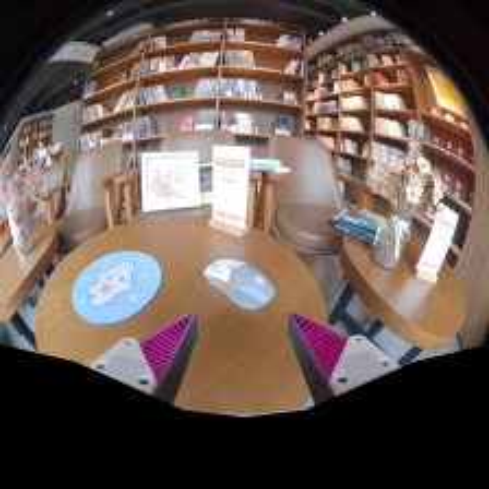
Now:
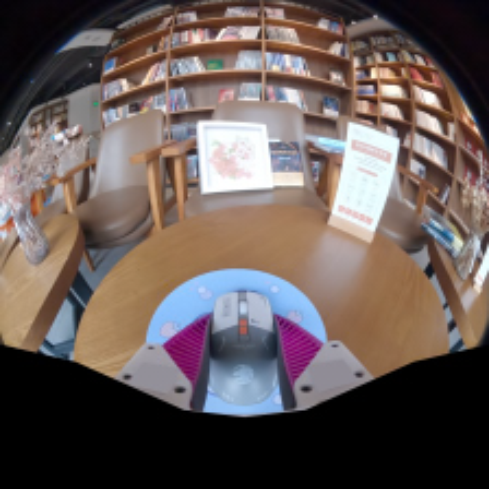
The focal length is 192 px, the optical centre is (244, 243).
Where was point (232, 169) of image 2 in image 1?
[167, 191]
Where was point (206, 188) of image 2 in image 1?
[146, 207]
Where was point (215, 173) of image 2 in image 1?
[153, 195]
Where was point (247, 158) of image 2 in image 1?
[180, 181]
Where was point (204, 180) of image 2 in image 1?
[145, 201]
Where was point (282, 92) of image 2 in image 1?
[234, 117]
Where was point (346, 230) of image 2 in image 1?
[221, 228]
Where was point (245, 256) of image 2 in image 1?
[137, 245]
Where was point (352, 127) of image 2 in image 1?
[216, 148]
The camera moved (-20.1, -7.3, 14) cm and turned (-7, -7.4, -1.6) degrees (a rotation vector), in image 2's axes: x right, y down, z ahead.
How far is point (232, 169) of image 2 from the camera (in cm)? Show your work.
Match in image 1: (167, 191)
Lens distortion: too large to triangulate
Estimated depth ≈ 70.2 cm
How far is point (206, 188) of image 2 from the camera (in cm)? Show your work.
Match in image 1: (146, 207)
Lens distortion: too large to triangulate
Estimated depth ≈ 67.4 cm
